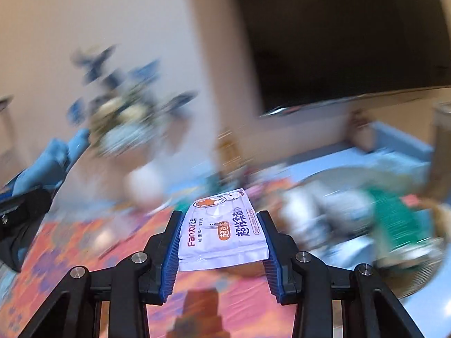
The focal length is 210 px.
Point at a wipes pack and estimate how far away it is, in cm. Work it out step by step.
Location: (222, 232)
Edges: (179, 238), (258, 222)
Size in the image = √((258 - 179)² + (238 - 222)²) = 81 px
True size ≈ 3.7 cm
Depth = focal length × true size / size in the image = 210 × 3.7 / 81 = 9.6 cm
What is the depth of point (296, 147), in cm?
58.4
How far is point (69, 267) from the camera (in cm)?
34.7
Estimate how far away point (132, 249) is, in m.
0.382
